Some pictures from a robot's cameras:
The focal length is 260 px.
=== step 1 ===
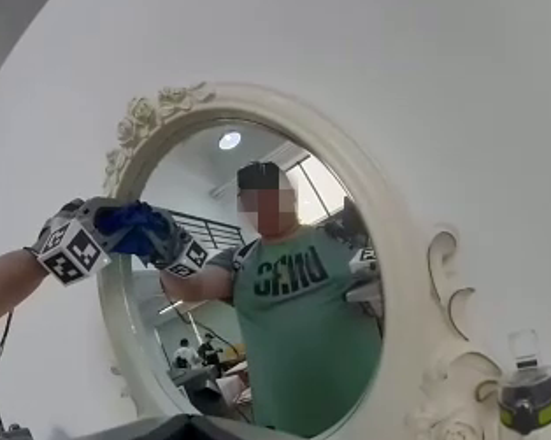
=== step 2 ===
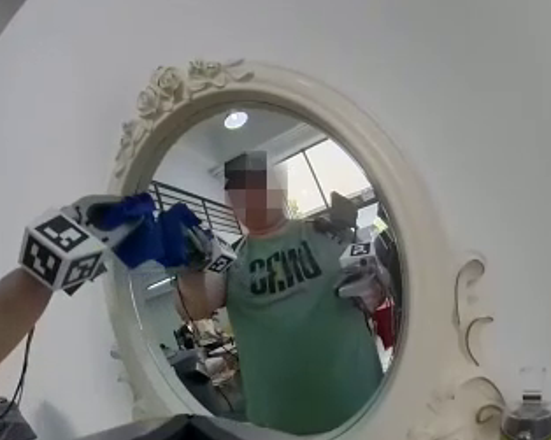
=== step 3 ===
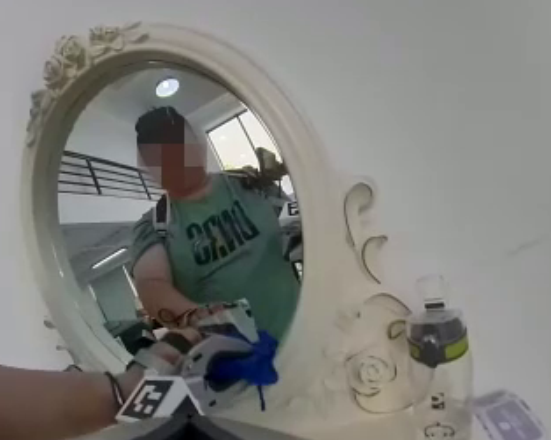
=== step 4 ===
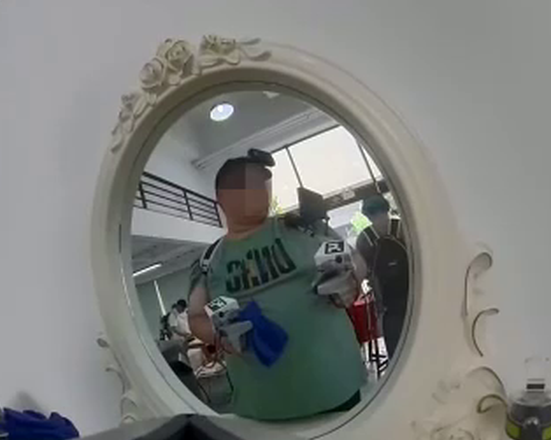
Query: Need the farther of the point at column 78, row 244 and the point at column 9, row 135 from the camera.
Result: point at column 9, row 135
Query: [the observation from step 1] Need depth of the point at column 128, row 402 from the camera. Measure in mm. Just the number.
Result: 386
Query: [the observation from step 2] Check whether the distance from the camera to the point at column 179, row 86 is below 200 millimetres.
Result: No
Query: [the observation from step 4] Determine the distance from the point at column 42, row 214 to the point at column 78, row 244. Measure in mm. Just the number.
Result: 155
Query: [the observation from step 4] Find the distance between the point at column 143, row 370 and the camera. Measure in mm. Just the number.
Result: 358
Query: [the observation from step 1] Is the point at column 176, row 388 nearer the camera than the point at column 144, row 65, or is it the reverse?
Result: point at column 176, row 388
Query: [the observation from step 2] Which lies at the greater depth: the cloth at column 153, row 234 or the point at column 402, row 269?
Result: cloth at column 153, row 234
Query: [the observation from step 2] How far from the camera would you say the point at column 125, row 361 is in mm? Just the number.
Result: 389
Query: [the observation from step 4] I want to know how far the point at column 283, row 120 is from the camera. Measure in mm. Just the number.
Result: 410
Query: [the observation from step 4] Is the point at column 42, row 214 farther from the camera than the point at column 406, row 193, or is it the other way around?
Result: point at column 42, row 214
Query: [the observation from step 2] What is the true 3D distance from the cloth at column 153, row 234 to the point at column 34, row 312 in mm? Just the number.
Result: 220
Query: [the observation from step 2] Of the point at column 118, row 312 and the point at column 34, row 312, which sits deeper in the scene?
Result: point at column 118, row 312
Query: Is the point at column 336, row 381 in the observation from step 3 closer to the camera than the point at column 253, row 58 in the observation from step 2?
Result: Yes
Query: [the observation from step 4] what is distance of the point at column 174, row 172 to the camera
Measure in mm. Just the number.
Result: 446
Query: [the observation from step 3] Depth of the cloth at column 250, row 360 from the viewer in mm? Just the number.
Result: 313
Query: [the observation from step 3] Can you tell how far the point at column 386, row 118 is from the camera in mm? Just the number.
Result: 320
